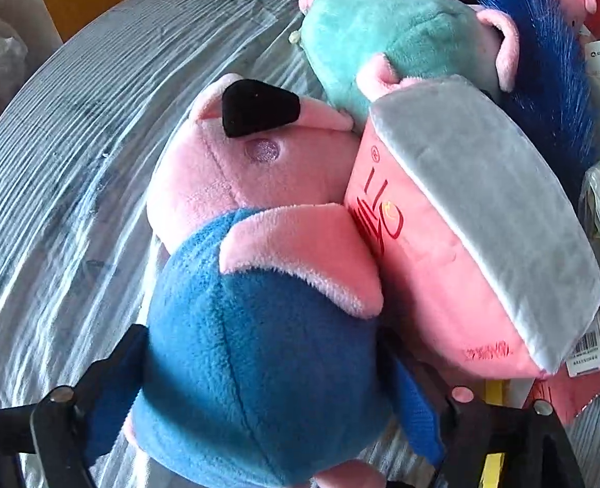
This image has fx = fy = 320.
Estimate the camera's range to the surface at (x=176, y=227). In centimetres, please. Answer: The surface at (x=176, y=227) sits about 10.7 centimetres away.
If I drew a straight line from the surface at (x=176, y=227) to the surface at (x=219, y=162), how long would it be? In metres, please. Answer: approx 0.029 metres
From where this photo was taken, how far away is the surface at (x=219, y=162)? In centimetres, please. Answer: Depth: 11.2 centimetres.
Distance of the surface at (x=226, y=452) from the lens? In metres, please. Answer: About 0.071 metres.
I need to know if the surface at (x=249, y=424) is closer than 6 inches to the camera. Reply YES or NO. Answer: YES.
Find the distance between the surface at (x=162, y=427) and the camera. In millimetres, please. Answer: The camera is 80 millimetres from the surface at (x=162, y=427).
